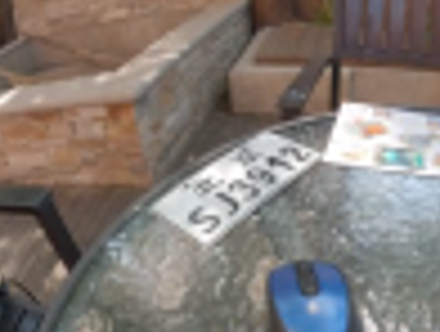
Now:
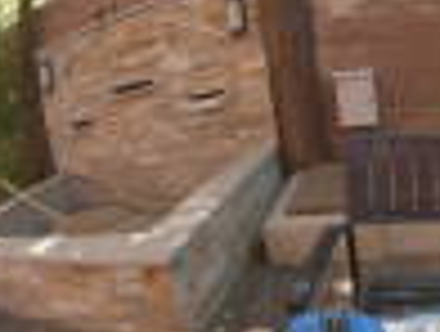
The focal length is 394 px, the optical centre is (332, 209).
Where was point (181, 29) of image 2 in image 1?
out of view
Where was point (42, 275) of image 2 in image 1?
[1, 131]
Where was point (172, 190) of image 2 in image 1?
[135, 44]
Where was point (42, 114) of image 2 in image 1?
out of view
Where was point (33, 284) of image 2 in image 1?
out of view
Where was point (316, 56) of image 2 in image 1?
out of view
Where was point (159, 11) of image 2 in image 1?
out of view
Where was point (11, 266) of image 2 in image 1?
out of view
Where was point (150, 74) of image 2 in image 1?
out of view
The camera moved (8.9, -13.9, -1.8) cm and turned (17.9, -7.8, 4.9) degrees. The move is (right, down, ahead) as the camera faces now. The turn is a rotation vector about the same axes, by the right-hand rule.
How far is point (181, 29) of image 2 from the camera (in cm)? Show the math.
Same point in image 1: out of view, so can't triangulate
Depth by eye ~ 283.3 cm
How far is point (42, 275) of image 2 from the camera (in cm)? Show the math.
Same point in image 1: (1, 131)
Lens distortion: too large to triangulate
Depth by eye ~ 162.8 cm
